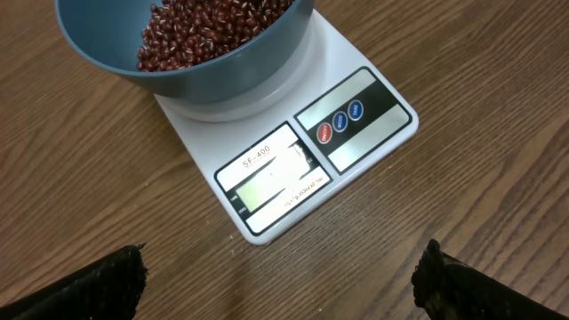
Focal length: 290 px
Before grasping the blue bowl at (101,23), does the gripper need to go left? Yes.
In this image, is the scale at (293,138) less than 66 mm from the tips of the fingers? No.
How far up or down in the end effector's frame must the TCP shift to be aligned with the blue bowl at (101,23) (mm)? Up 71 mm.
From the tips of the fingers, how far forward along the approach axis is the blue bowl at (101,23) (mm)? Roughly 149 mm.
